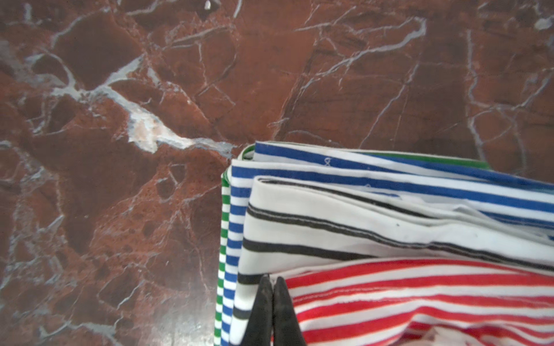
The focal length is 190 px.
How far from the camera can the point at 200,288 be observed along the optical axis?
122 millimetres

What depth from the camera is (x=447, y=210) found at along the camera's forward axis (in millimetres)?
101

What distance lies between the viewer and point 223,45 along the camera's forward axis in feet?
0.390

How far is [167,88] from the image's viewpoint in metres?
0.118

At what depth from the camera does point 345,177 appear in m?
0.104

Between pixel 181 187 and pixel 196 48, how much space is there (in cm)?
7.9

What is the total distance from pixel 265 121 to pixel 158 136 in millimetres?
66

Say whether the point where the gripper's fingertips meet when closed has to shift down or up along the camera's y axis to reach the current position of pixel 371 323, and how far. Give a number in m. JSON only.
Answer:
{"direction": "down", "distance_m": 0.018}

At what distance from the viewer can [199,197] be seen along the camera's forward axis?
0.121 metres

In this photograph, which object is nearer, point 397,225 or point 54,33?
point 397,225

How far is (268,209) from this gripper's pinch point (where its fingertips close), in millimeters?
36

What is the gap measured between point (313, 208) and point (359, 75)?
8.9 cm

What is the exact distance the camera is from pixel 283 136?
0.122 meters

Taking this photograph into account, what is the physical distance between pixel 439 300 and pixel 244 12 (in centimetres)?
18.1

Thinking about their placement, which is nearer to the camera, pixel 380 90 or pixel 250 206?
pixel 250 206

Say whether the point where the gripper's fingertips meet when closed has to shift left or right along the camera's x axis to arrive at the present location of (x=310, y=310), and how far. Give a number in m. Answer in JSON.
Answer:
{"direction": "right", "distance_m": 0.018}

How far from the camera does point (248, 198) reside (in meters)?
0.095

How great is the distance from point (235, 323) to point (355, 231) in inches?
2.94

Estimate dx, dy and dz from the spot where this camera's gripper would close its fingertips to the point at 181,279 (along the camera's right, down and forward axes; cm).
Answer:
(-5.6, 1.1, 2.6)

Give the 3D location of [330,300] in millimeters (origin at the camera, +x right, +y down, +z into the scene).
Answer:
(29, 56, 93)

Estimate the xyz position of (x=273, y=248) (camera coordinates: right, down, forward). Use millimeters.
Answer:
(1, 33, 93)

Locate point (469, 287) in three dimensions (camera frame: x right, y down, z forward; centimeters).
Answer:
(9.6, 5.1, 9.3)

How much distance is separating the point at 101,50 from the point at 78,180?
0.074 m

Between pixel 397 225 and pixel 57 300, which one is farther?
pixel 57 300

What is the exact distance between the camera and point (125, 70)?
11.6 cm
